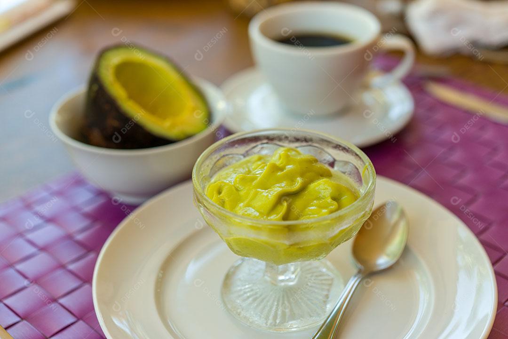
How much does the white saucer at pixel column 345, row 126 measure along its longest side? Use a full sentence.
In the real world, the longest dimension of the white saucer at pixel column 345, row 126 is about 13.8 cm.
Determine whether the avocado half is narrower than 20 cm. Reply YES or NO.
YES
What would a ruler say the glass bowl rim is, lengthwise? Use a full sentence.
The physical length of the glass bowl rim comes to roughly 9.6 cm.
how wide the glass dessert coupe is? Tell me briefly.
Measured across, the glass dessert coupe comes to 10.9 cm.
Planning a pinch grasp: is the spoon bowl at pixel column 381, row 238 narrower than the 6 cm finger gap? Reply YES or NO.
YES
